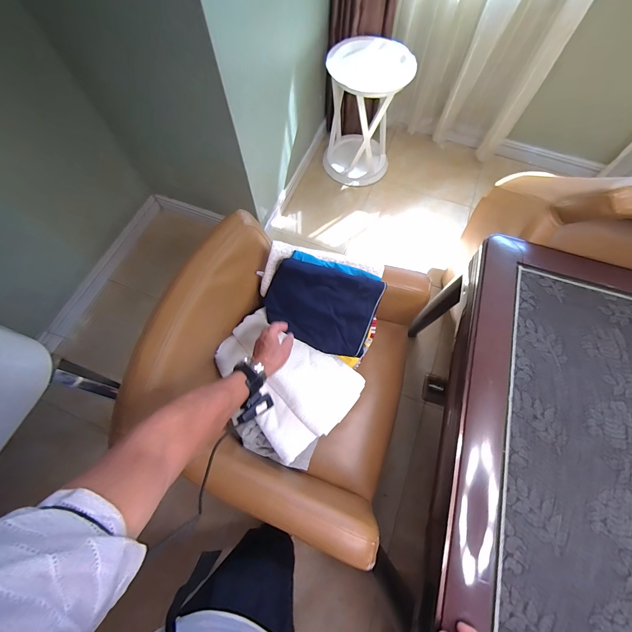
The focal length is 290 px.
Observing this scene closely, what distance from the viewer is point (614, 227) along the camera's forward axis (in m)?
0.852

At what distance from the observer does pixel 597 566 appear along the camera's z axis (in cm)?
50.7

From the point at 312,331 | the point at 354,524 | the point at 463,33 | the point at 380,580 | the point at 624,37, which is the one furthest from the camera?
the point at 624,37

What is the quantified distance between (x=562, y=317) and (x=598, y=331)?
79 millimetres

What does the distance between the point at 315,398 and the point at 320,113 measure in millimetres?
1691

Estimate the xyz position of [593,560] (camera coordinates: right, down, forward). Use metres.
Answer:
(0.479, 0.421, 0.511)

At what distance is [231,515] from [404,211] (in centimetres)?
175.0

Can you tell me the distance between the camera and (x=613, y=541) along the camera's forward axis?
1.699 feet

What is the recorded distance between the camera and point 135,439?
1.090 feet

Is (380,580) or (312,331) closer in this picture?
(312,331)

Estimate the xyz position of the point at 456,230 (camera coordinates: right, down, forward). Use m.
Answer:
(0.839, -0.513, 1.721)

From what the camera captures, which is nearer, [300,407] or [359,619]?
[300,407]

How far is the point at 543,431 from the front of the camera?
0.584 metres

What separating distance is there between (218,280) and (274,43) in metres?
1.029

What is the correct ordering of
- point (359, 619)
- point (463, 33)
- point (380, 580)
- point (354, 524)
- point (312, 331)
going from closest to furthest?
point (354, 524)
point (312, 331)
point (380, 580)
point (359, 619)
point (463, 33)

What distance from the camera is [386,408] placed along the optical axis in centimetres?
92.9

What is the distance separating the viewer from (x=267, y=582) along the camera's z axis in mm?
544

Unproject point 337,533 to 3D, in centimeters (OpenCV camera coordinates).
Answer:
(4.7, 46.5, 64.5)

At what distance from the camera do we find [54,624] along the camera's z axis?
0.574 ft

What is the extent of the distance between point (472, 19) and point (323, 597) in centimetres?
252.8

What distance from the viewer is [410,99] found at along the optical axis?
66.57 inches

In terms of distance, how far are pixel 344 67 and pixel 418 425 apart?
1.673 metres
